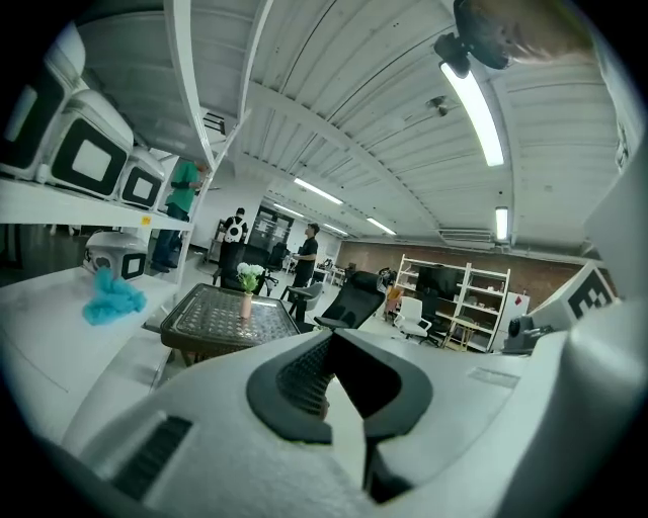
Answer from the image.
<question>How much more distant than point (317, 284) is point (290, 169)? [metres] Number only.</question>
<answer>1.55</answer>
<question>I need to know if point (194, 274) is closer than 2m to the camera. True or false?</question>
<answer>False</answer>
<question>How far back from the lens is point (437, 276)? [metres] Number only.</question>
<answer>3.44</answer>
<question>Of point (449, 238) and point (316, 163), which one is farther from the camera?</question>
<answer>point (449, 238)</answer>
<question>Point (381, 216) is how far from the camera? [metres] Number only.</question>
<answer>4.39</answer>
<question>How far off is point (290, 169) from point (437, 276)? [metres] Number only.</question>
<answer>4.63</answer>
